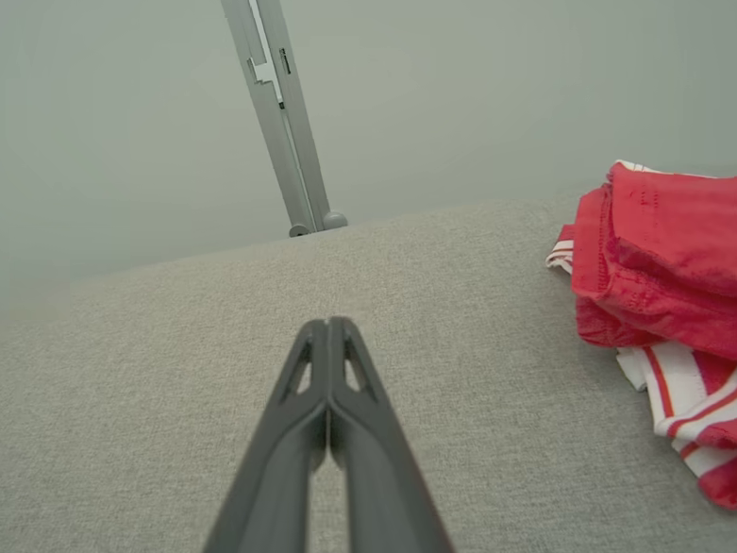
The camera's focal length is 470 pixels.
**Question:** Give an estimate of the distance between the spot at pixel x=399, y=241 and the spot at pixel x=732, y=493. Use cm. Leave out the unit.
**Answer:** 27.6

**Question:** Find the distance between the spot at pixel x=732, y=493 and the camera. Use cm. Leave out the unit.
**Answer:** 18.5

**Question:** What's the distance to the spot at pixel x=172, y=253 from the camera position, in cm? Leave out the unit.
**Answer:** 81.4

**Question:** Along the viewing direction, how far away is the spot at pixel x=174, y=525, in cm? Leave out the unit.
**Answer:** 21.0

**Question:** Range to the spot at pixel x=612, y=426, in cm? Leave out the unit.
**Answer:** 22.4

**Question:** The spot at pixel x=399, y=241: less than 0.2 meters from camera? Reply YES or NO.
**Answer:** NO.

